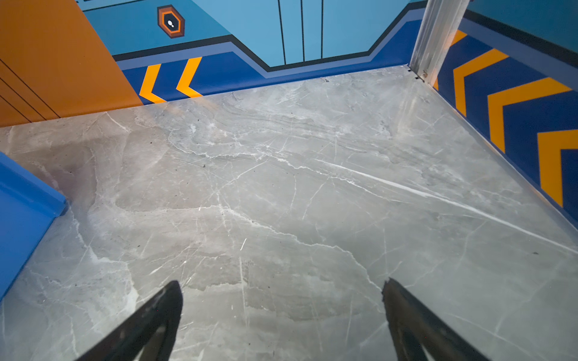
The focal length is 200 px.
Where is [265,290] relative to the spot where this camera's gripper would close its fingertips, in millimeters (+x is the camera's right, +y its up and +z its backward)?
(-13, -41, -75)

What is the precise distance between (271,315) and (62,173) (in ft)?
1.21

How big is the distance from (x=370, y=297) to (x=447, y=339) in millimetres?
107

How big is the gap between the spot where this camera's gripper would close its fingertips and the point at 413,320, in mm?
53

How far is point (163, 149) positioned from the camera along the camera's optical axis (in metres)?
0.31

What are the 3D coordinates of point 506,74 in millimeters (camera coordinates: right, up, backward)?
(292, 121, -264)

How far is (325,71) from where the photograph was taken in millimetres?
413

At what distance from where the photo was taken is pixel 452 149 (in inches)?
9.24

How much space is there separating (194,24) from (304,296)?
41.9 centimetres

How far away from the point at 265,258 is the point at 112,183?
0.24 metres

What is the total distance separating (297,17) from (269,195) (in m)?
0.30

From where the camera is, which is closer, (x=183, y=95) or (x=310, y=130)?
(x=310, y=130)

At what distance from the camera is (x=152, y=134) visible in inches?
13.23

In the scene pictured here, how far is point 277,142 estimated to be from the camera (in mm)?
283

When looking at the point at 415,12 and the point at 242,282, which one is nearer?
the point at 242,282

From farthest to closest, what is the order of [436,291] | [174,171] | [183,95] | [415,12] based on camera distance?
1. [183,95]
2. [415,12]
3. [174,171]
4. [436,291]

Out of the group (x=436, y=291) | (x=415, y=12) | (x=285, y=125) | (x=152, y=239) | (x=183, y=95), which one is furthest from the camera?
(x=183, y=95)

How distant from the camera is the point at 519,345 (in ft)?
0.43

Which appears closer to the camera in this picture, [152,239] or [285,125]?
[152,239]

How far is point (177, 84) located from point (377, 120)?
39.0 centimetres

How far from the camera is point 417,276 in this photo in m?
0.16

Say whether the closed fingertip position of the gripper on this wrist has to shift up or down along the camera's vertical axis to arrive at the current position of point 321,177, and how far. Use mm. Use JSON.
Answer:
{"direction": "up", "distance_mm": 47}

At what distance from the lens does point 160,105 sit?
397 millimetres

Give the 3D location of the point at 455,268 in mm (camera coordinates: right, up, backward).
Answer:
(138, -70, -161)

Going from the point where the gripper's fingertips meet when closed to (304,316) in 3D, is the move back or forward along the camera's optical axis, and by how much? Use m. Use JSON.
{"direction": "forward", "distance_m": 0.060}

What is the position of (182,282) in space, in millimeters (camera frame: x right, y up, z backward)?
(-89, -92, -182)

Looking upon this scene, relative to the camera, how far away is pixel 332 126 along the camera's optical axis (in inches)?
11.36
